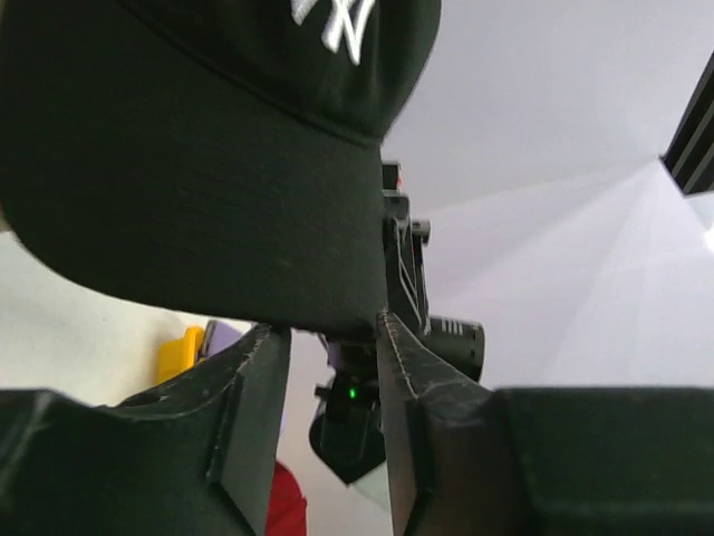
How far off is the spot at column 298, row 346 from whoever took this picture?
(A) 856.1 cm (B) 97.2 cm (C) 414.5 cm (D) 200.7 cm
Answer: (B)
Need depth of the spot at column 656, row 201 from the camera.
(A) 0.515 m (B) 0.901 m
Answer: (B)
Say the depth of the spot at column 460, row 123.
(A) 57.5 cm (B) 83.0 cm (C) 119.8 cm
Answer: (B)
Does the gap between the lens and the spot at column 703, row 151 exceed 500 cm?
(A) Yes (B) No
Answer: (B)
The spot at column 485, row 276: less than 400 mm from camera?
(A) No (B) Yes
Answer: (A)
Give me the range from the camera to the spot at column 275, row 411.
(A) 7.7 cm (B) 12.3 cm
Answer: (B)
